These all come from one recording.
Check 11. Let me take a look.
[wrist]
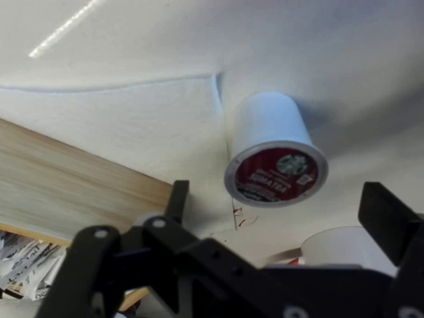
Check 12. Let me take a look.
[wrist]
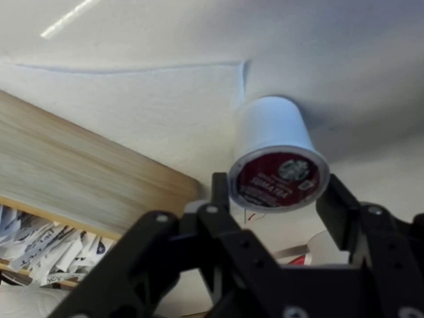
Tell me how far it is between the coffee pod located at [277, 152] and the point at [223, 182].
Between the coffee pod located at [277, 152] and the point at [223, 182], the distance is 29 mm.

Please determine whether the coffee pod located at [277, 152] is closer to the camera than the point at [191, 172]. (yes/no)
yes

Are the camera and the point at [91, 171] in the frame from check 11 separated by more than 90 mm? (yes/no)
yes

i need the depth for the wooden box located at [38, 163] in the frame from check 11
The z-distance from the camera to the wooden box located at [38, 163] in the frame from check 11 is 184 mm.

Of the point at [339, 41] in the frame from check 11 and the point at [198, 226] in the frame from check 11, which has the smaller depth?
Of the two, the point at [339, 41] in the frame from check 11 and the point at [198, 226] in the frame from check 11, the one nearest the camera is the point at [339, 41] in the frame from check 11.

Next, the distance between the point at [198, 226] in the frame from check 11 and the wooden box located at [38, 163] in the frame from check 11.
The 3D distance between the point at [198, 226] in the frame from check 11 and the wooden box located at [38, 163] in the frame from check 11 comes to 134 mm.

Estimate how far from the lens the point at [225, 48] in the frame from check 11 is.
In camera coordinates, the point at [225, 48] in the frame from check 11 has a depth of 154 mm.

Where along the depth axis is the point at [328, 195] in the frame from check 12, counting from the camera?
The distance from the camera to the point at [328, 195] in the frame from check 12 comes out to 152 mm.

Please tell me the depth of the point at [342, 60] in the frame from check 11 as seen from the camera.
The point at [342, 60] in the frame from check 11 is at a depth of 158 mm.

